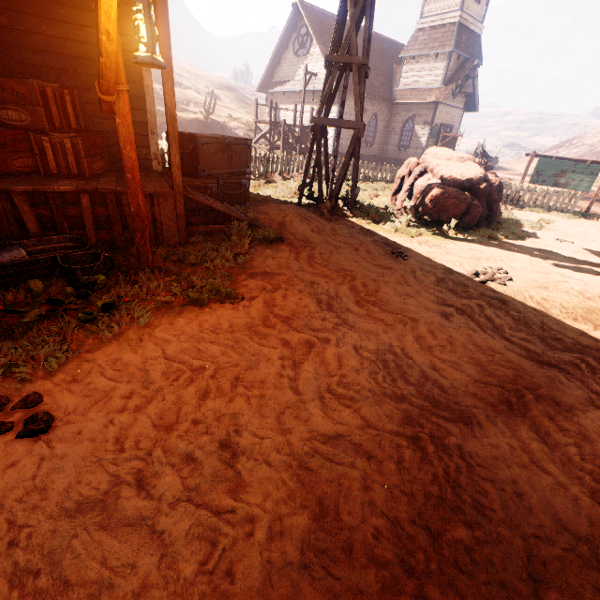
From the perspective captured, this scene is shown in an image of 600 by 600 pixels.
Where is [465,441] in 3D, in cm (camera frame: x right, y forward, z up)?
(134, 244, -115)

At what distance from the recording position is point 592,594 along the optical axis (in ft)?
5.34

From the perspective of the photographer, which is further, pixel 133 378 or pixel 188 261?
pixel 188 261

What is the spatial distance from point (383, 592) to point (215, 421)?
1.47 meters

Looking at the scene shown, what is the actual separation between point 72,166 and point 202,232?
216cm

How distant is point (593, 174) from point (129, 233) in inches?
720

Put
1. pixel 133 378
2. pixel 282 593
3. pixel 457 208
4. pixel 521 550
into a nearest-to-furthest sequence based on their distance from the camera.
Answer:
pixel 282 593 < pixel 521 550 < pixel 133 378 < pixel 457 208

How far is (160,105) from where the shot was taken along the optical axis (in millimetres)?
31453

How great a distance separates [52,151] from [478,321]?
6.72 m

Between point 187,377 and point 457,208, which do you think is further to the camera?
point 457,208

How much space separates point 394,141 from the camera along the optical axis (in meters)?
25.3

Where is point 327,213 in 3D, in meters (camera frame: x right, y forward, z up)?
(0.76, 8.28, 2.39)

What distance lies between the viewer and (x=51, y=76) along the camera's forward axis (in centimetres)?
496

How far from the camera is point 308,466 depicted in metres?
2.12

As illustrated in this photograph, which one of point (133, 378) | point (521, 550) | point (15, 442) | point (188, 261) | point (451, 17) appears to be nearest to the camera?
point (521, 550)

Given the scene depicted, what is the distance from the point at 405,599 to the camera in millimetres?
1537

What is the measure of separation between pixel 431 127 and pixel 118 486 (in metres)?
27.6

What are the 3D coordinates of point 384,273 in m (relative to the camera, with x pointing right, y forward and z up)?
(1.52, 5.38, 0.48)

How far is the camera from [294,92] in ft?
81.8

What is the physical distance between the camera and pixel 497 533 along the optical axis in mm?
1855

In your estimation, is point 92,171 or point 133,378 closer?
point 133,378

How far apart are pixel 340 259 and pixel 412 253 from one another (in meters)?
1.86

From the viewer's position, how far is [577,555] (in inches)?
70.5
